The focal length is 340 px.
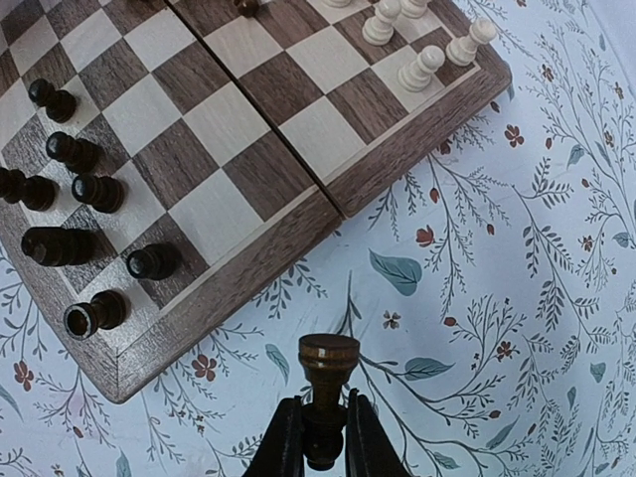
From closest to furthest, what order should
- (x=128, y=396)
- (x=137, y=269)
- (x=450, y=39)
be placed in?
(x=137, y=269) → (x=128, y=396) → (x=450, y=39)

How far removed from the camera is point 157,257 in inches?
4.78

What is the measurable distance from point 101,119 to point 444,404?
24.5 cm

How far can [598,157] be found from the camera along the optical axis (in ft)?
0.702

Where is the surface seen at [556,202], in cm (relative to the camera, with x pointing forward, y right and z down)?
(20.1, 16.9, -2.4)

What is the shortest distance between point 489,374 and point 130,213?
0.224 metres

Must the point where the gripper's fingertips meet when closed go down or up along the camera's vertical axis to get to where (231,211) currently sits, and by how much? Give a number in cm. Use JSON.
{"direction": "up", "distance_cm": 6.3}

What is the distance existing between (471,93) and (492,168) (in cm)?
5.2

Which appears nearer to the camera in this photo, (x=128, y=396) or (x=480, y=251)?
(x=128, y=396)

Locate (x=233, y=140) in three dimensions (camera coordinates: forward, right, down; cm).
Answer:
(14.0, -3.8, -4.2)

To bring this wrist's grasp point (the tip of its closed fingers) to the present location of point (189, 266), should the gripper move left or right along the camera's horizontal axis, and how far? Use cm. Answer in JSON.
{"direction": "left", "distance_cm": 5.6}

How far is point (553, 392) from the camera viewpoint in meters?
0.199

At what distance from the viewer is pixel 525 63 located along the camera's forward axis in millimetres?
202

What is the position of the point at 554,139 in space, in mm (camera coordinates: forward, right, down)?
(204, 175, -72)

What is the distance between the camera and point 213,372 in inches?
6.32

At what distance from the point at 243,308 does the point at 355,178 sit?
0.083 meters

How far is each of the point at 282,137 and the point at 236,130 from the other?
21 mm

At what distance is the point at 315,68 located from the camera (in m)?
0.148

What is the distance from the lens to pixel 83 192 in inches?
4.18

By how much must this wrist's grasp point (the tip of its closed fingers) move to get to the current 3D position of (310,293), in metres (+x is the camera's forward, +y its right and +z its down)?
(0.077, -0.006, -0.023)

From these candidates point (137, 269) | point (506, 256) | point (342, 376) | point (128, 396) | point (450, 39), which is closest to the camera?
point (342, 376)

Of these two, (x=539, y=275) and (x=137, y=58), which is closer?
(x=137, y=58)

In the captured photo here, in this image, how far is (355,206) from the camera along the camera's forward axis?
14.8cm

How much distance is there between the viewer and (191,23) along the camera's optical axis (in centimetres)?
13.8

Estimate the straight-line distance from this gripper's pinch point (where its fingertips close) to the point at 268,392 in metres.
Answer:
0.083

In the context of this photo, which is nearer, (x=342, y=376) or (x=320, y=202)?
(x=342, y=376)

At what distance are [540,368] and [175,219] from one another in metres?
0.251
